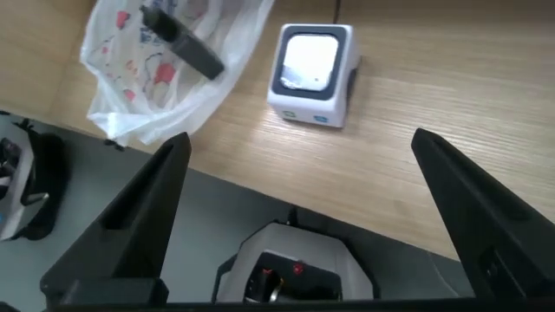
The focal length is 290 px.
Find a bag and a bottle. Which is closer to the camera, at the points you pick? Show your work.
Bag: pixel (157, 100), depth ≈ 49.7 cm
Bottle: pixel (184, 43), depth ≈ 39.6 cm
Compare the depths: 39.6 < 49.7
Closer: bottle
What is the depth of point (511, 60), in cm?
31.9
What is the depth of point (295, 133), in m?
0.398
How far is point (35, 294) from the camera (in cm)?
156.3
